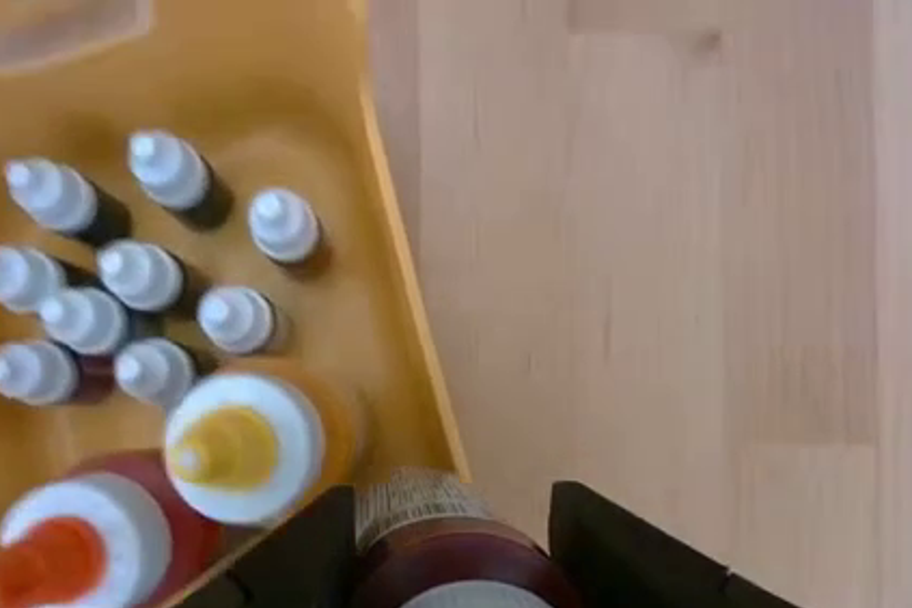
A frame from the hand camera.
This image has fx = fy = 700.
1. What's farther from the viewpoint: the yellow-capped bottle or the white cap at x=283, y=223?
The white cap.
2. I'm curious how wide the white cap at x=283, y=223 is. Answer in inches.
Roughly 0.7 inches.
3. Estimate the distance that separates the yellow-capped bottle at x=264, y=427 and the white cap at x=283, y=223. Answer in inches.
Roughly 3.0 inches.
